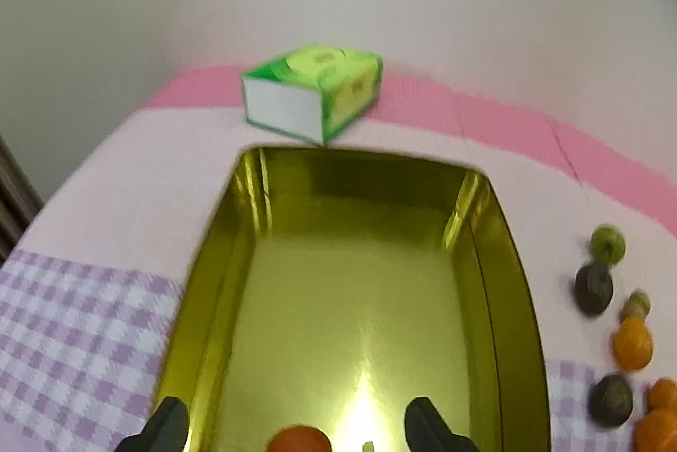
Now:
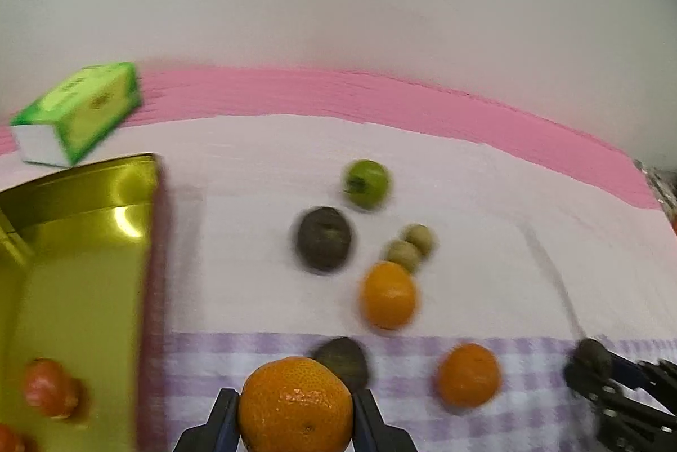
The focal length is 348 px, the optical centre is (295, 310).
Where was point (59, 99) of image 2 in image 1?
[318, 69]
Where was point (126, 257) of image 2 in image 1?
[438, 262]
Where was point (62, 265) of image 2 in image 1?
[360, 252]
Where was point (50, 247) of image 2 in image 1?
[335, 227]
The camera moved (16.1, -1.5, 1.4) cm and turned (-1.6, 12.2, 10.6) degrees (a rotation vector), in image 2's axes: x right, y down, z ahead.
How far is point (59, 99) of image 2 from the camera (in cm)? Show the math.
Match in image 1: (318, 69)
Lens distortion: too large to triangulate
Estimated depth ~ 24.1 cm
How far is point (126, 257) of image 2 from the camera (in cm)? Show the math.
Match in image 1: (438, 262)
Lens distortion: too large to triangulate
Estimated depth ~ 22.3 cm
